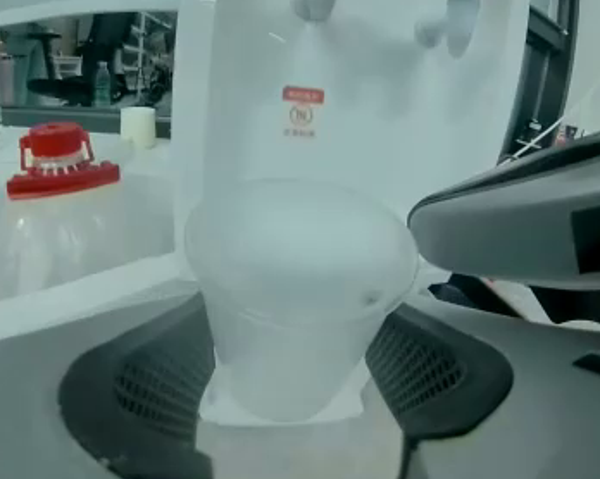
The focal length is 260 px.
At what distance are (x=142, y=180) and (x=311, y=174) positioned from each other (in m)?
0.380

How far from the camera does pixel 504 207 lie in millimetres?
65

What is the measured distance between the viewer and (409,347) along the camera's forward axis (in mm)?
79

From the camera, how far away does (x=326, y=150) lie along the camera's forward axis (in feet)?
0.704

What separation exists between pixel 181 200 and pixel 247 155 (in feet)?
0.215

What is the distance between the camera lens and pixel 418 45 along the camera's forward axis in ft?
0.561

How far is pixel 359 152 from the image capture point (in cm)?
22.0

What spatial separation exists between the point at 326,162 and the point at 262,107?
74 mm

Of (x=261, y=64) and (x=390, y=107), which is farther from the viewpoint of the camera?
(x=390, y=107)

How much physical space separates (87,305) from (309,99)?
264 millimetres

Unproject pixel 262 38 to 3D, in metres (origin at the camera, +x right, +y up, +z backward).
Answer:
(-0.028, 0.150, -0.156)

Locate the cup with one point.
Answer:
(293, 281)

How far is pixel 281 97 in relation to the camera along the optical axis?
18.4 cm

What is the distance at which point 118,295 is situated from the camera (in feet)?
0.697

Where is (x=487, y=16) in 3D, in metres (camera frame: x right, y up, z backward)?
(0.173, 0.184, -0.146)

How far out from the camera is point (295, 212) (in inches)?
3.66

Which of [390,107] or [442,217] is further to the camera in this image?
[390,107]

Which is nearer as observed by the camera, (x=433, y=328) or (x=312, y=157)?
(x=433, y=328)
